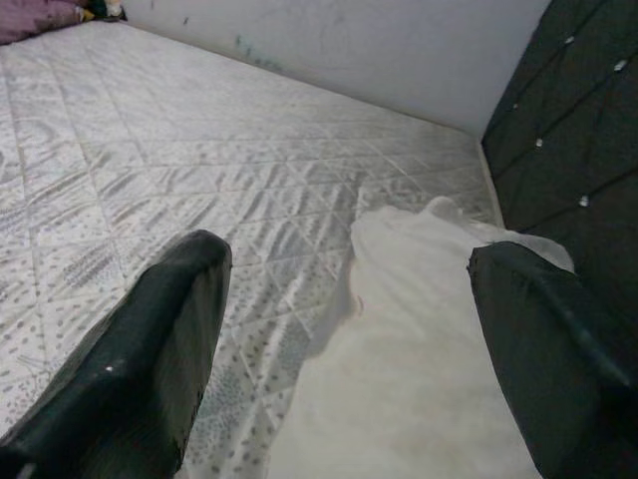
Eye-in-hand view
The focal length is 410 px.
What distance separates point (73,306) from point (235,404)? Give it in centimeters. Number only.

23.8

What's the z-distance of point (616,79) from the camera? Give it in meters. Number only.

0.663

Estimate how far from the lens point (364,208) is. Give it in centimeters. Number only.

83.9

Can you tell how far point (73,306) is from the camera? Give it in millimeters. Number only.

502

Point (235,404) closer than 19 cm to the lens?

No

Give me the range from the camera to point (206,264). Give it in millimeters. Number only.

81

